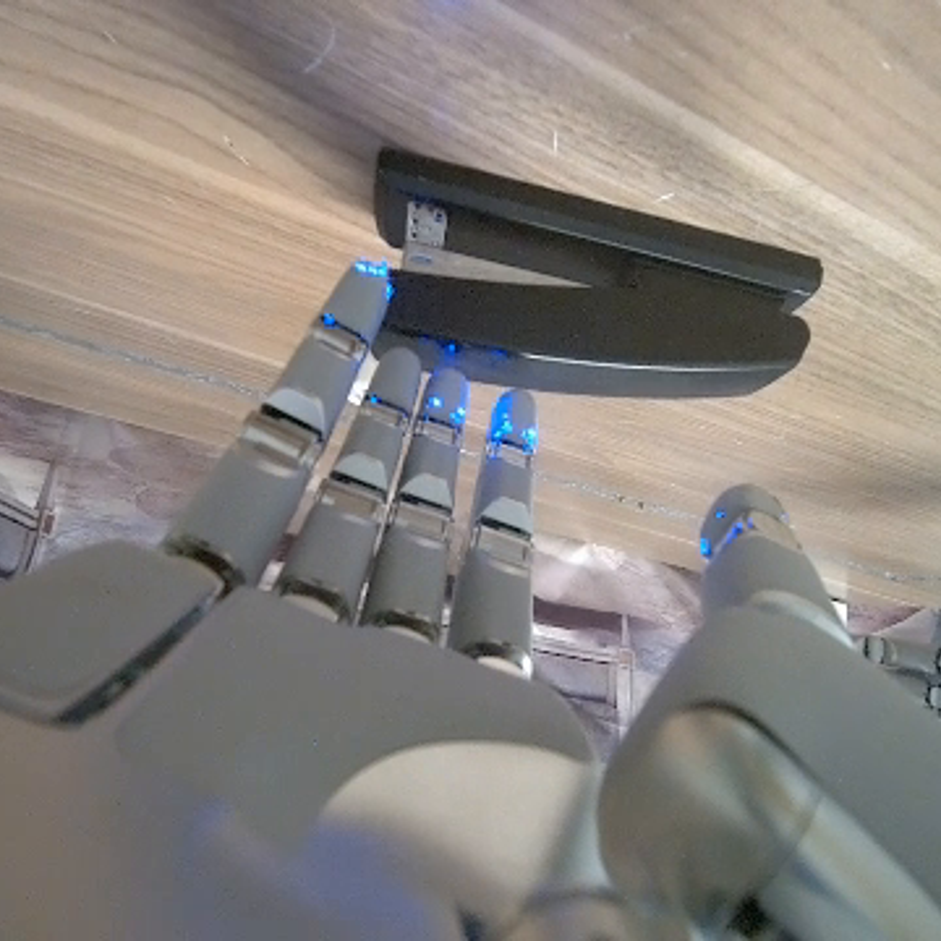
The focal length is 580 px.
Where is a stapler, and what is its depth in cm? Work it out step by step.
Pixel: (615, 283)
Edge pixels: (403, 256), (800, 358)
Span in pixels = √((800 - 403)² + (358 - 256)²) = 410 px
Actual span ≈ 13.5 cm
Depth = focal length × actual span / span in pixels = 580 × 13.5 / 410 = 19.1 cm
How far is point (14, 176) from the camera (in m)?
0.24
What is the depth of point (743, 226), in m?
0.19
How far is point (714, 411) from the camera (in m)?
0.33
